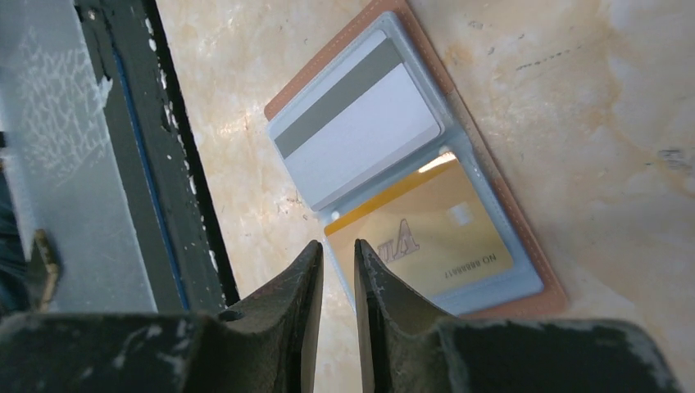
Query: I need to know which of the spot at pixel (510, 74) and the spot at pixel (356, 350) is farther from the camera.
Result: The spot at pixel (356, 350)
